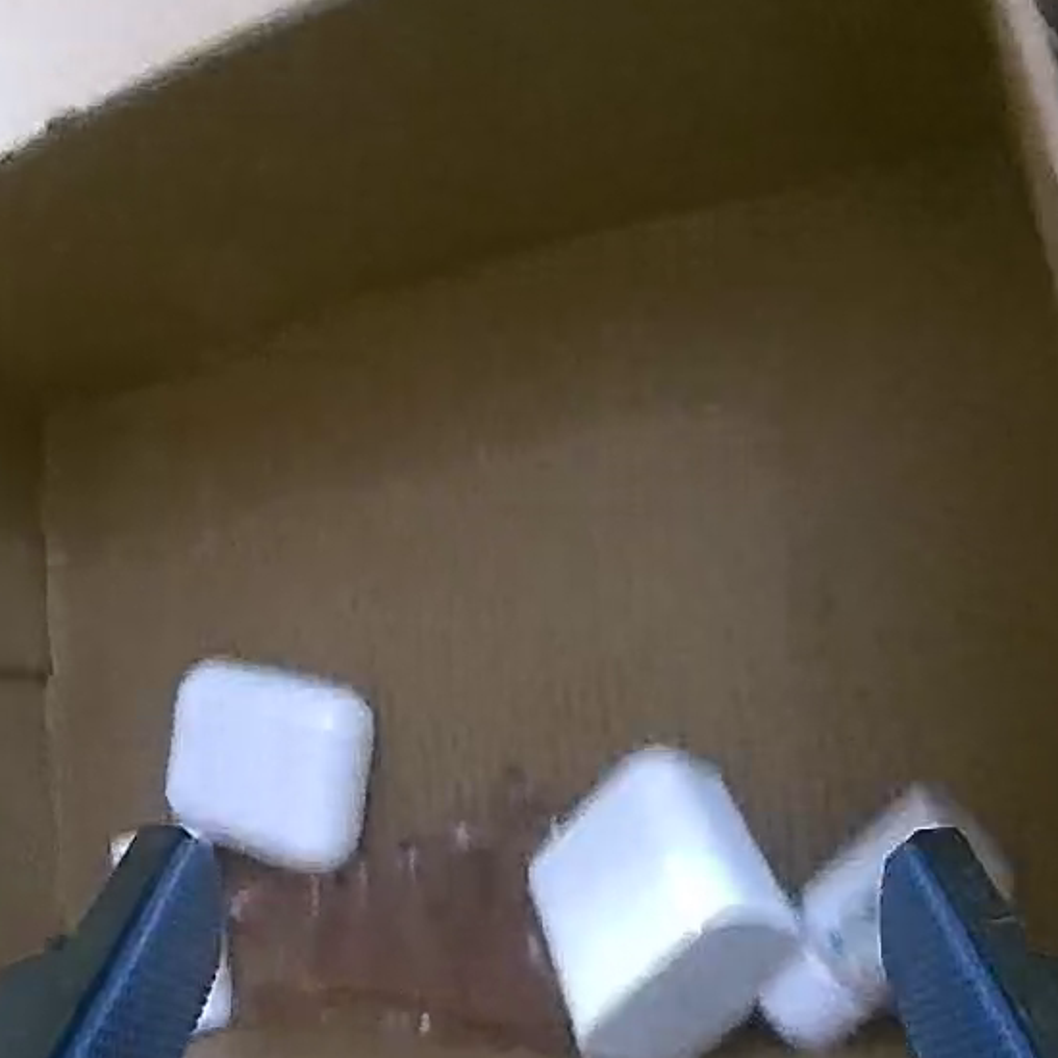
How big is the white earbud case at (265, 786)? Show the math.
Real size ~ 4.3 cm
Edges: (254, 858), (285, 670)
Size in the image = sqrt((285 - 254)**2 + (858 - 670)**2) = 191 px
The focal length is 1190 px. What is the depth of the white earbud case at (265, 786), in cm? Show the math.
Depth = focal length * real size / size in the image = 1190 * 4.3 / 191 = 26.8 cm
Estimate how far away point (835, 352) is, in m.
0.231
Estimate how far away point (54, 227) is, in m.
0.220
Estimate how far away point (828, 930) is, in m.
0.194
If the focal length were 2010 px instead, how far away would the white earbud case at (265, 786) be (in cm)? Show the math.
Depth = focal length * real size / size in the image = 2010 * 4.3 / 191 = 45.3 cm
